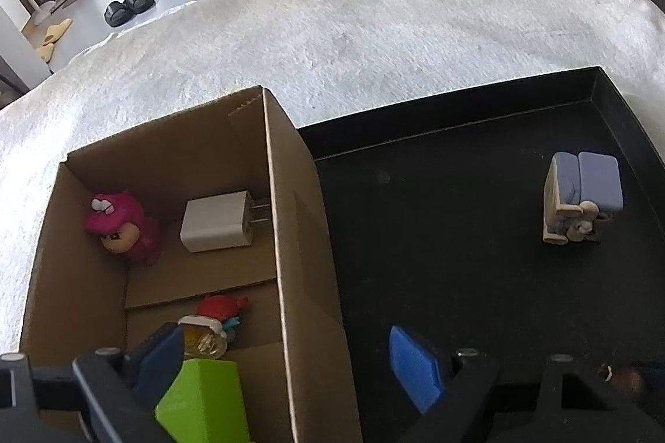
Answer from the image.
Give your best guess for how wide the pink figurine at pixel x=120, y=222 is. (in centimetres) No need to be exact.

approximately 4 centimetres

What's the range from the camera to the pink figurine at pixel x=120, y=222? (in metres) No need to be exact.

approximately 0.27 metres

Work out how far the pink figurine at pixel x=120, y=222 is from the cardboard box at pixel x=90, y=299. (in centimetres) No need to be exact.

approximately 5 centimetres

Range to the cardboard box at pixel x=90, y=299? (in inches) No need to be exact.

approximately 10 inches

